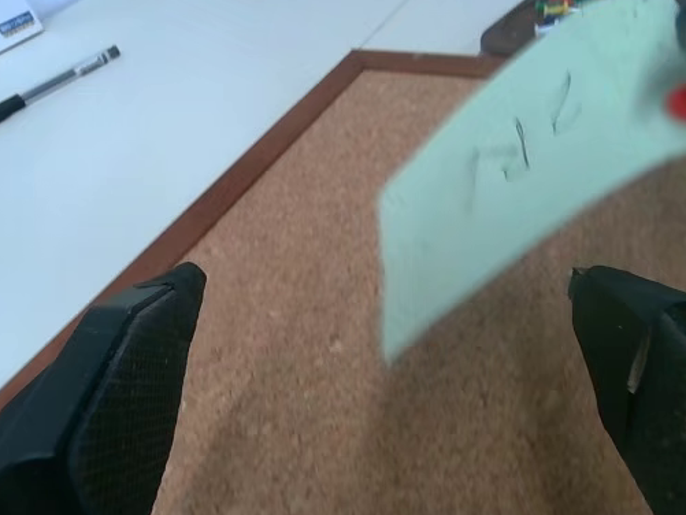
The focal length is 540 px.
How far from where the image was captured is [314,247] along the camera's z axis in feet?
0.640

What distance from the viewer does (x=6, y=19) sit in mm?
491

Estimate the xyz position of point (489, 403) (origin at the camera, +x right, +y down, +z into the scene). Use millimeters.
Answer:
(38, 38, 139)

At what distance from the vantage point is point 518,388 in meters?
0.140

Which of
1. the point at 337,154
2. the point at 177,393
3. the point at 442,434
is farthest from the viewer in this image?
the point at 337,154

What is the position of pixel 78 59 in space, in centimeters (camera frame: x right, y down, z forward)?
(-21.8, -16.4, 43.4)

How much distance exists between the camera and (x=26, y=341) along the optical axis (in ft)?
0.678

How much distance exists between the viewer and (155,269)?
20.4 cm

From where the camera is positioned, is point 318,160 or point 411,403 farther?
point 318,160

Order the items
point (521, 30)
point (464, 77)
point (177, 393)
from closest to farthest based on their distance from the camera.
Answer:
1. point (177, 393)
2. point (464, 77)
3. point (521, 30)

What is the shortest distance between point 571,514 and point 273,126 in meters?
0.203

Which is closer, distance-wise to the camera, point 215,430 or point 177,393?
point 177,393

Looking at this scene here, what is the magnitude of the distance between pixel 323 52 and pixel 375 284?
0.215m

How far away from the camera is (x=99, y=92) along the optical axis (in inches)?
14.69

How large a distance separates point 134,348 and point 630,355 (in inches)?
2.75

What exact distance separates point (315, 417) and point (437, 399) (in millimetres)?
33

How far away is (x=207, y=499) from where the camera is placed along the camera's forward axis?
0.450ft

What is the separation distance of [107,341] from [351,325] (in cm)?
10.4

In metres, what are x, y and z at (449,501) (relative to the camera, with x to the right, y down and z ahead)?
(0.024, 0.056, 0.124)

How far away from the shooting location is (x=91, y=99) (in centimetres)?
36.9

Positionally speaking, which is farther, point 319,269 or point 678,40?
point 319,269

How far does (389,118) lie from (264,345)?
13.0cm

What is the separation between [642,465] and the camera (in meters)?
0.078
